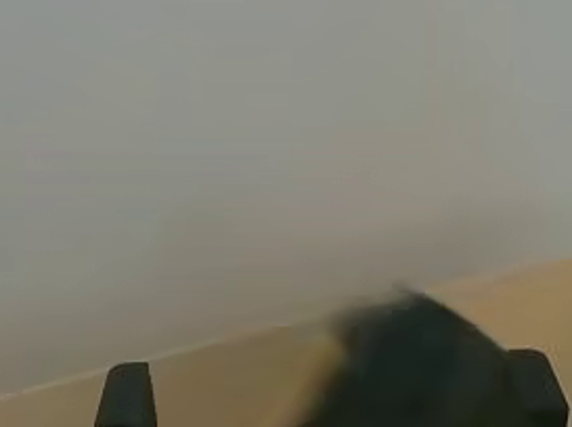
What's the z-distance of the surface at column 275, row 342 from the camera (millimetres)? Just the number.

250

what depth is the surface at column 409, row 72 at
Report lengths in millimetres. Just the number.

256

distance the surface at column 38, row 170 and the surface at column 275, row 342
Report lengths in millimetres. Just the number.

86

